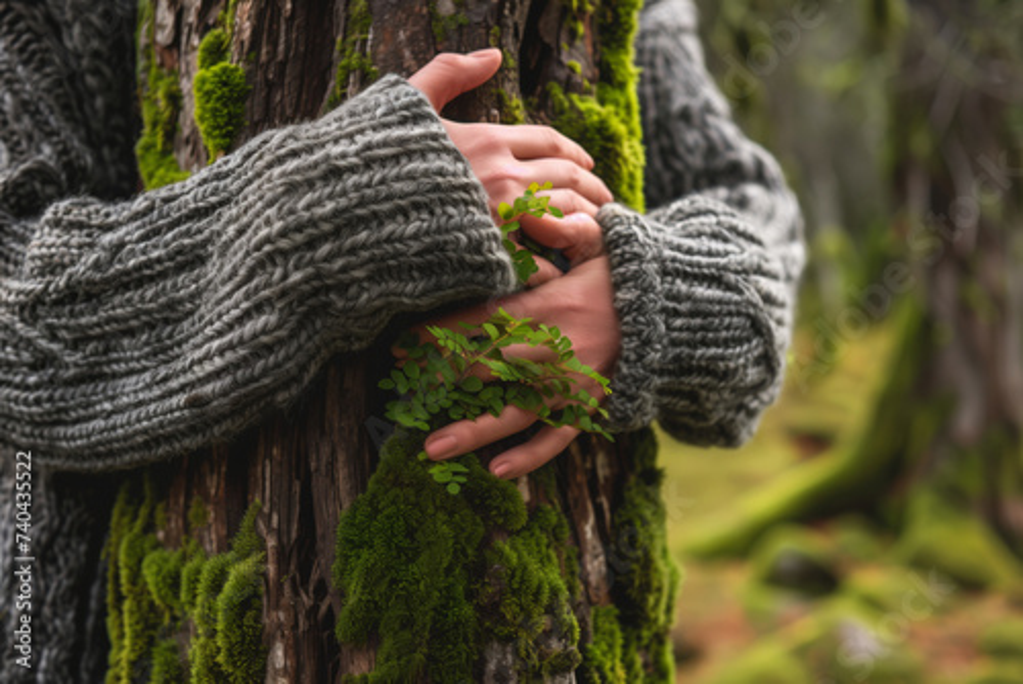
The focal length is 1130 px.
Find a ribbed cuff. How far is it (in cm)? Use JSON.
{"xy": [635, 316], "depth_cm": 63.5}
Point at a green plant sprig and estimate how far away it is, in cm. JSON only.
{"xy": [514, 375], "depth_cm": 60.3}
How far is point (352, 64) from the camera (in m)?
0.65
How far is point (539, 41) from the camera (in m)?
0.69
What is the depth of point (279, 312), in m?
0.59
